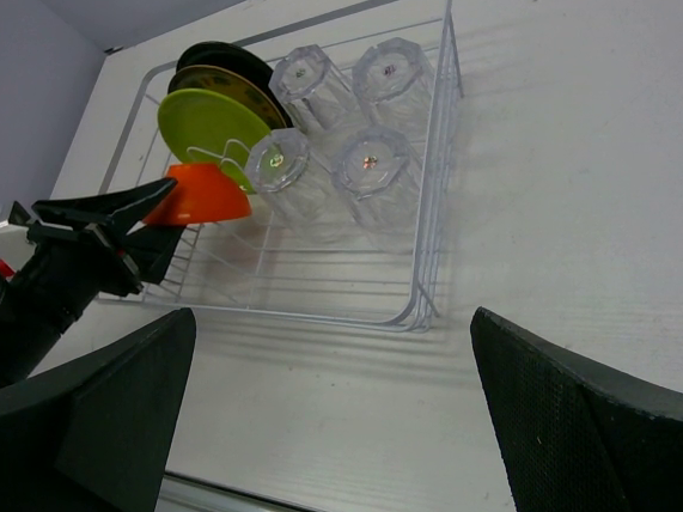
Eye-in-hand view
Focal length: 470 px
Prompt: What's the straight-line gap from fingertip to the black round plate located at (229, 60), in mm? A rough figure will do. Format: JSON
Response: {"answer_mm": 409}

